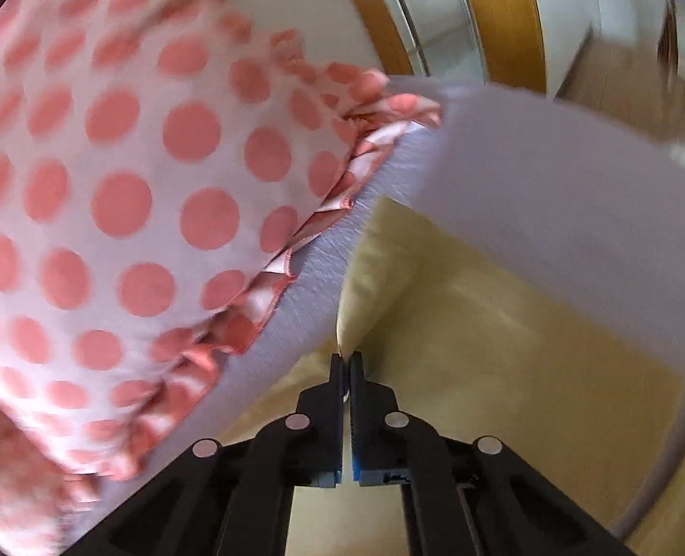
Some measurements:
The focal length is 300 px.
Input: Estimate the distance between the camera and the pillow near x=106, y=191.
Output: 10.6 centimeters.
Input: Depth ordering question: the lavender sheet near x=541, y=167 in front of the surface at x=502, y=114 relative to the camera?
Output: Yes.
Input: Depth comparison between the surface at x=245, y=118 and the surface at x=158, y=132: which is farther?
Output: The surface at x=245, y=118.
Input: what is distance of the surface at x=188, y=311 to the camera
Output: 15.0 centimeters.
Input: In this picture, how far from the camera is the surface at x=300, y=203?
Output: 17.3 centimeters.
